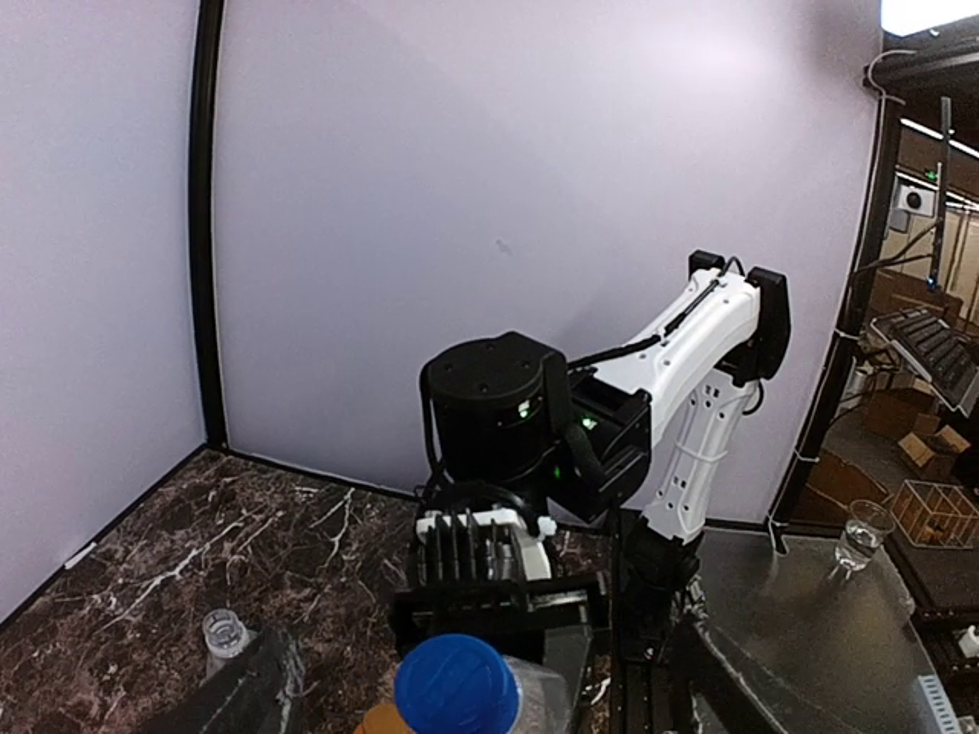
Suppose someone insists the blue cap at (453,684) is not closer to the camera than the bottle at (225,635). Are they wrong or right?
Answer: Wrong
If the arm must approach the bottle at (225,635) from the side without crossing over the blue cap at (453,684) in the image, should it come from the left or right?
Answer: Left
If a depth cutoff kept only the closer of the blue cap at (453,684) and the bottle at (225,635), would the blue cap at (453,684) be kept?
Answer: Yes
Which way, right or left, would I slide the gripper in a photo edit to move it away from the bottle at (225,635)?
Answer: Right
